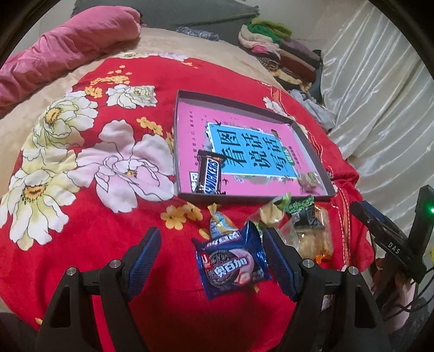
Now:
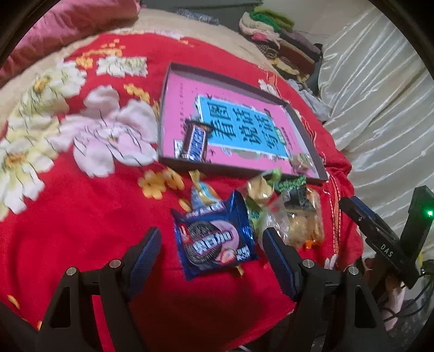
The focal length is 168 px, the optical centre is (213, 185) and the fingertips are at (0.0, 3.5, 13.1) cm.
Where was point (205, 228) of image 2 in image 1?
[225, 255]
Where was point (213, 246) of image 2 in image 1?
[231, 270]
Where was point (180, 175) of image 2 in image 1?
[199, 208]
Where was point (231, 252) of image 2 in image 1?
[247, 275]
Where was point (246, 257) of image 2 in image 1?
[261, 278]
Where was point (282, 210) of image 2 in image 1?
[292, 231]
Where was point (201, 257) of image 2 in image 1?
[221, 280]
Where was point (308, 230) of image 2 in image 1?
[317, 247]
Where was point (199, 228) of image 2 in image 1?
[219, 256]
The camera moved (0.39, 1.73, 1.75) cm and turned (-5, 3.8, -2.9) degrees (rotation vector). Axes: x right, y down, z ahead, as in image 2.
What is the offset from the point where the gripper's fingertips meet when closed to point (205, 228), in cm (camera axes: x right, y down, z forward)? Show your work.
In image 1: (225, 255)
Lens distortion: too large to triangulate
Depth by eye ≈ 12.9 cm
Right of the camera = (x − centre x) × depth ÷ focal length = (205 − 213) × 12.9 ÷ 168 = -0.6 cm
Down from the camera = (y − centre y) × depth ÷ focal length = (228 − 185) × 12.9 ÷ 168 = 3.3 cm
From the fingertips = (right, down, depth) − fingertips = (-0.6, 3.3, 12.9) − (0.0, 3.5, 13.1) = (-0.6, -0.2, -0.2) cm
Between the fingers? yes
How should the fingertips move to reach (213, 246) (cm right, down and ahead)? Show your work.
In image 1: (231, 270)
Lens distortion: small
Without the rotation = (231, 270) rotated by (5, -3.8, 2.9) degrees = (216, 253)
Parallax in y = 253 − 246 = 7 px, too small to triangulate
Depth by eye ≈ 13.0 cm
Right of the camera ≈ 0.0 cm
Down from the camera ≈ 5.0 cm
From the fingertips = (right, down, depth) − fingertips = (0.0, 5.0, 13.0) − (0.0, 3.5, 13.1) = (0.0, 1.5, -0.1) cm
Between the fingers? maybe
